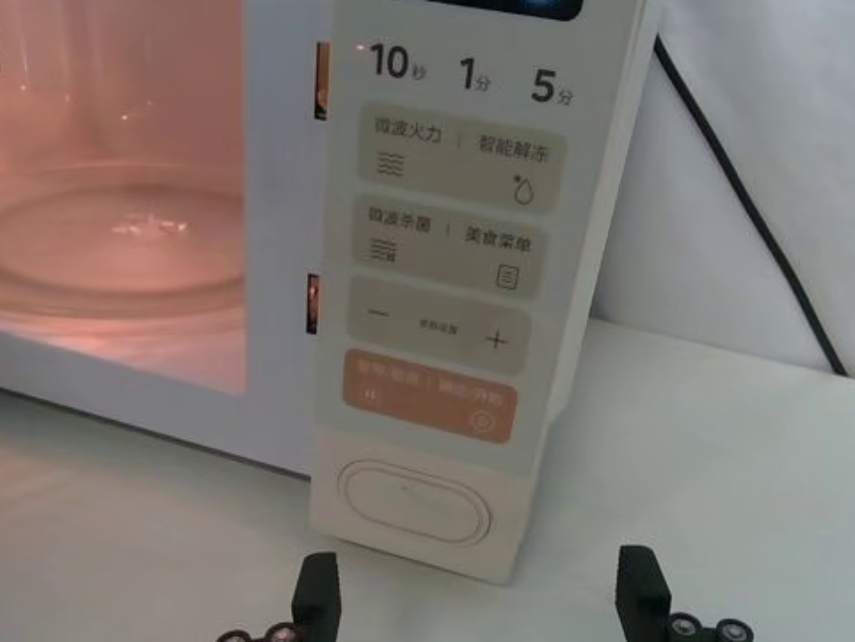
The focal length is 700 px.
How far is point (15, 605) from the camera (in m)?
0.246
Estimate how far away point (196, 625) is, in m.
0.248
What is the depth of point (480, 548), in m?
0.258
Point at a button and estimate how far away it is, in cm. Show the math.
Position in the image: (400, 498)
Edge pixels: (340, 482), (488, 522)
Size in the image = sqrt((488 - 340)^2 + (522 - 482)^2) = 153 px
Actual size: about 5.6 cm
Depth = focal length * actual size / size in the image = 700 * 5.6 / 153 = 25.6 cm
